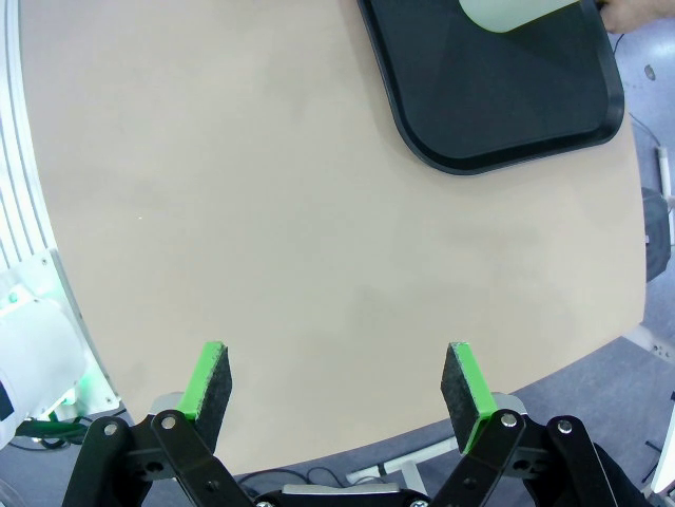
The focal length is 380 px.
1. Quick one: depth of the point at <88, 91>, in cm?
Roughly 26.1 cm.
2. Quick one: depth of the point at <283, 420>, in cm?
Roughly 34.7 cm.
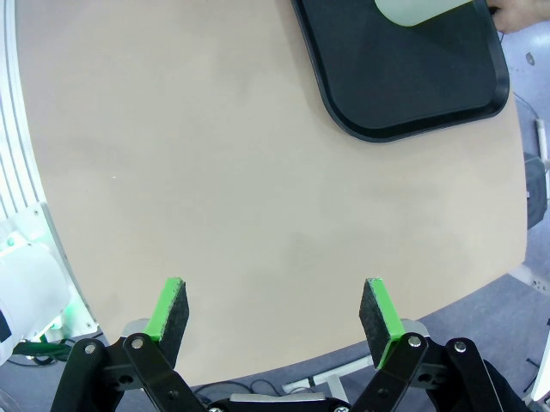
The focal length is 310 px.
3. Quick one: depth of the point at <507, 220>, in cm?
Roughly 35.8 cm.
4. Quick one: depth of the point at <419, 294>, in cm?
Roughly 36.4 cm.
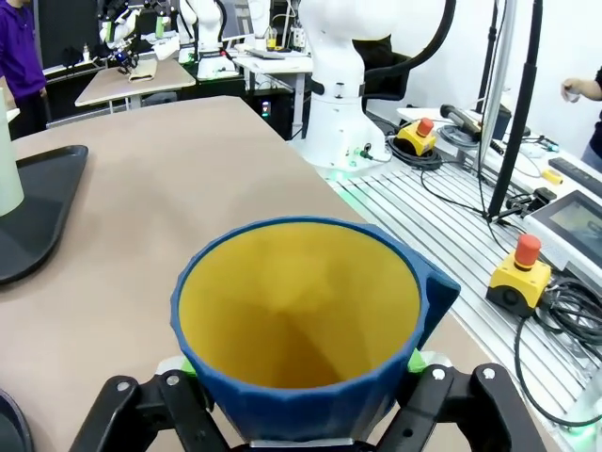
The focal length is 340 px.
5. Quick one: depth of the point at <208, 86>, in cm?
Roughly 150.2 cm.
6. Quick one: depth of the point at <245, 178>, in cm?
Roughly 41.7 cm.
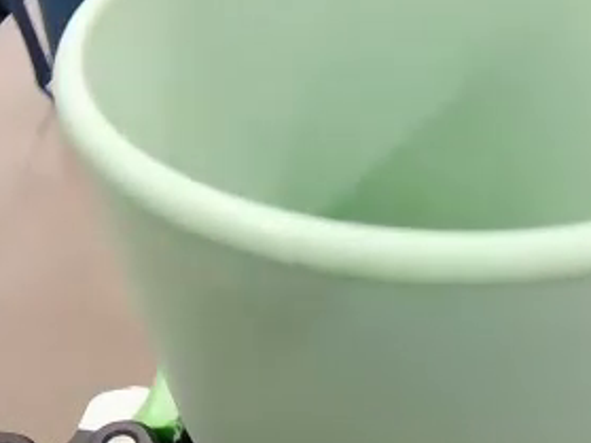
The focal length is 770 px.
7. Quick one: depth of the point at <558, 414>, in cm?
Roughly 6.6 cm.
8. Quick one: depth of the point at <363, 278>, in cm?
Roughly 5.5 cm.
